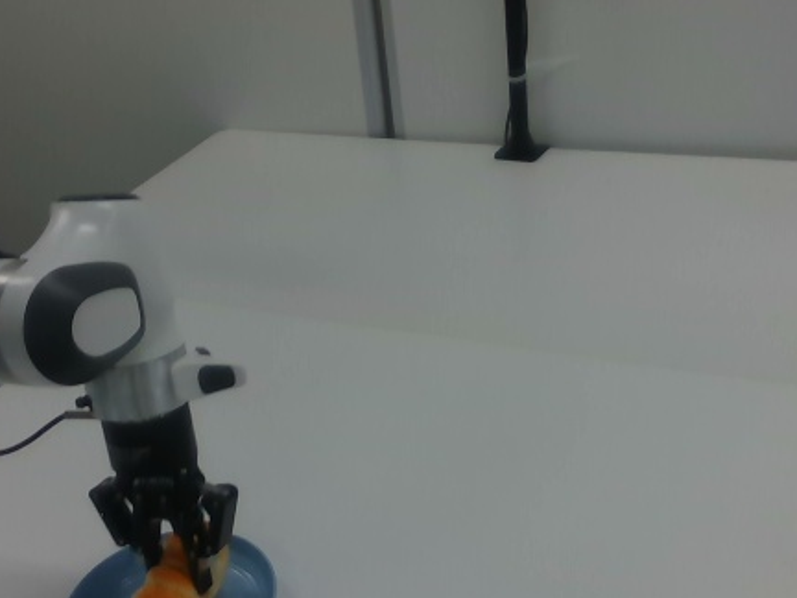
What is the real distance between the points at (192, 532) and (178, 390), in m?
0.133
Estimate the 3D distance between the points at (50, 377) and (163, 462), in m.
0.149
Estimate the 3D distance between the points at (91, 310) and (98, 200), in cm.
9.7
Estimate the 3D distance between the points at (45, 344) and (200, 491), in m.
0.217
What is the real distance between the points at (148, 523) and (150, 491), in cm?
3.9
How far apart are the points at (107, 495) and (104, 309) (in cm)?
23.1
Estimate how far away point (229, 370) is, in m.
0.932
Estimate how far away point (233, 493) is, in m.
0.951
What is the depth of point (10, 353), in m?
0.799
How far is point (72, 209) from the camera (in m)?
0.850
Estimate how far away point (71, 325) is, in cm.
79.8
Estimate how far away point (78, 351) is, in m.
0.806
